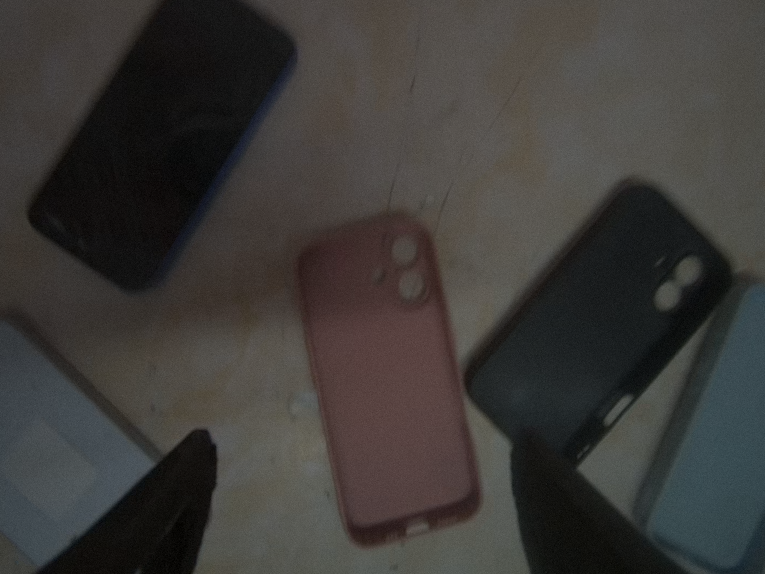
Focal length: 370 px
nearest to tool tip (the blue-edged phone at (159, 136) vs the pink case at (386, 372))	the pink case
